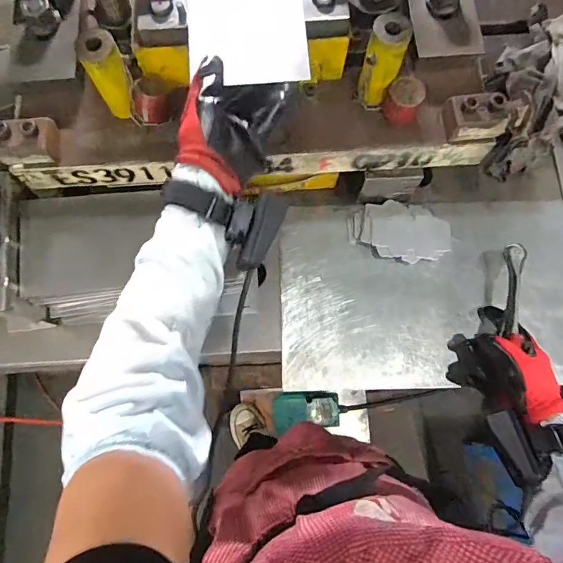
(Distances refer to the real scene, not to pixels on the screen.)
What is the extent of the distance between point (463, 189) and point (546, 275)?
0.166 m

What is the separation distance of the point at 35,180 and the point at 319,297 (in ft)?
1.265

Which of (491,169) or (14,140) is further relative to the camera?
(491,169)

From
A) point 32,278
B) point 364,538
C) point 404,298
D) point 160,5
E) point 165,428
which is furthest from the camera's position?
point 404,298

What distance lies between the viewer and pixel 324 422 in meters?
1.275

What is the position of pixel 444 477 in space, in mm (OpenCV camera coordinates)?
(559, 674, 1499)

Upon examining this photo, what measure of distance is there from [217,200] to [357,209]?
0.964 ft

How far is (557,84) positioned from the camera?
2.053 ft

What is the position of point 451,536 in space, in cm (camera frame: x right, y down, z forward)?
(10.0, 15.1, 25.8)

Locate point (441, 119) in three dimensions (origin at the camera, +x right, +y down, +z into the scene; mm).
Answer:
(189, -192, 515)

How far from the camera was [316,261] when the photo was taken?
604 millimetres

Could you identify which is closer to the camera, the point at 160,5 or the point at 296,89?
the point at 160,5

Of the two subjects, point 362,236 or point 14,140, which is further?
point 362,236

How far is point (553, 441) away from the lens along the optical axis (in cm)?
44.7

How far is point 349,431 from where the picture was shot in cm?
133.2

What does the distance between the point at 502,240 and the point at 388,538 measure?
48.4cm

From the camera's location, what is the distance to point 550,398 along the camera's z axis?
47.6 cm

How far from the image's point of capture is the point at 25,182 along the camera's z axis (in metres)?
0.529

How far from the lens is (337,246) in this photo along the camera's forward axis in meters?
0.604

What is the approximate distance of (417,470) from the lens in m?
1.353

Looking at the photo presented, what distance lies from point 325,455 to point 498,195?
1.442 ft

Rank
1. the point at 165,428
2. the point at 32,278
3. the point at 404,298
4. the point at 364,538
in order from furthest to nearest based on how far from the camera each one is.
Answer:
the point at 404,298 → the point at 32,278 → the point at 165,428 → the point at 364,538

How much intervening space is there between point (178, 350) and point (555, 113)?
2.061ft
